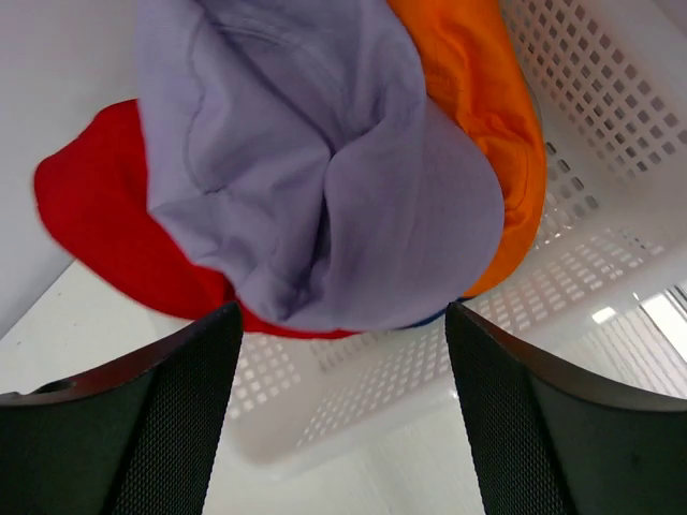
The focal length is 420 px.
my fingertips and the lavender hat @ <311, 182>: how far apart in centimetres? No need to be exact. Just the number.
8

my fingertips and the red hat @ <97, 225>: how far apart in centimetres? No need to be exact. Just the number.
22

my fingertips and the orange hat @ <483, 129>: how far apart in centimetres? No need to be exact. Just the number.
15

